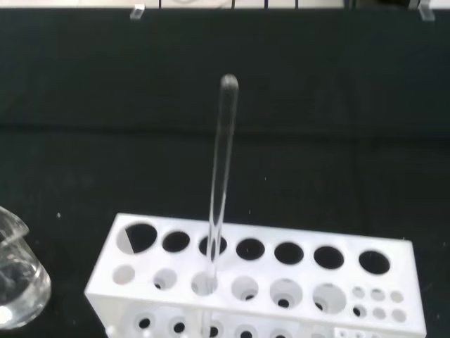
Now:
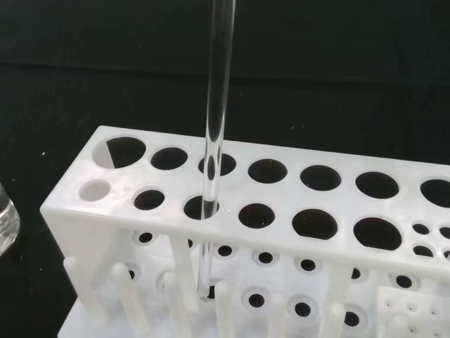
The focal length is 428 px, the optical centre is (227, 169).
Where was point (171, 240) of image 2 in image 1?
[184, 310]
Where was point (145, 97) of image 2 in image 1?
[138, 154]
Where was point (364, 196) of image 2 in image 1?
[319, 268]
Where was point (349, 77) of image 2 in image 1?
[310, 126]
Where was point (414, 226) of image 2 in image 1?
[353, 291]
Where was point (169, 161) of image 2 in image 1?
[174, 241]
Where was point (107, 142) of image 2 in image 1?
[126, 229]
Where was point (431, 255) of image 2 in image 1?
[364, 314]
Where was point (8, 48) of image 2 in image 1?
[7, 106]
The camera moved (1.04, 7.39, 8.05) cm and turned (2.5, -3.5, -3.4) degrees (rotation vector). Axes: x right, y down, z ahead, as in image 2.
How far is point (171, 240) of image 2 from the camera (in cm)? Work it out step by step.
Match in image 1: (184, 310)
Lens distortion: small
With the camera's turn undone = (184, 310) rotated by (-2.5, 3.5, 3.4) degrees = (201, 328)
Shift in y = 328 - 240 = 88 px
Pixels from centre = 328 - 169 = 159 px
Depth = (focal length * move down - pixels from centre * move ahead) / shift = (428 * 7.39 - 159 * 8.05) / 88 = (3162.92 - 1279.95) / 88 = 1882.97 / 88 = 21.4 cm
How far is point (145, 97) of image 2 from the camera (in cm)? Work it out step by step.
Match in image 1: (138, 154)
Lens distortion: small
With the camera's turn undone = (138, 154) rotated by (-2.5, 3.5, 3.4) degrees = (165, 168)
Shift in y = 168 - 97 = 71 px
Pixels from centre = 168 - 169 = -1 px
Depth = (focal length * move down - pixels from centre * move ahead) / shift = (428 * 7.39 - (-1) * 8.05) / 71 = (3162.92 - (-8.05)) / 71 = 3170.97 / 71 = 44.7 cm
